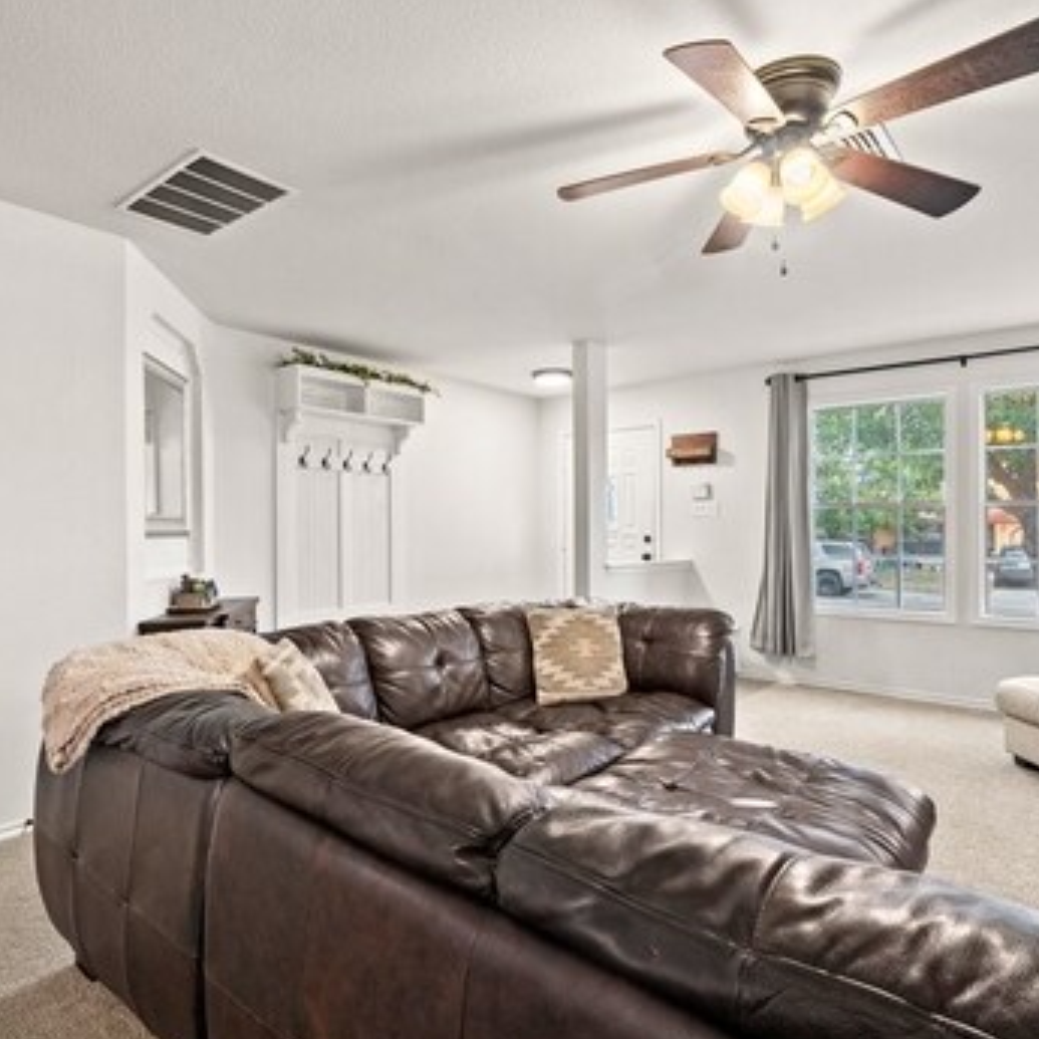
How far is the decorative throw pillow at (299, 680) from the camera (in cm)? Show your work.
Edge pixels: (280, 639), (320, 711)
Real span ≈ 23.3 cm
Span in the image = √((320 − 280)² + (711 − 639)²) = 82 px
Focal length ≈ 770 px
Depth = focal length × real span / span in the image = 770 × 23.3 / 82 = 218.8 cm
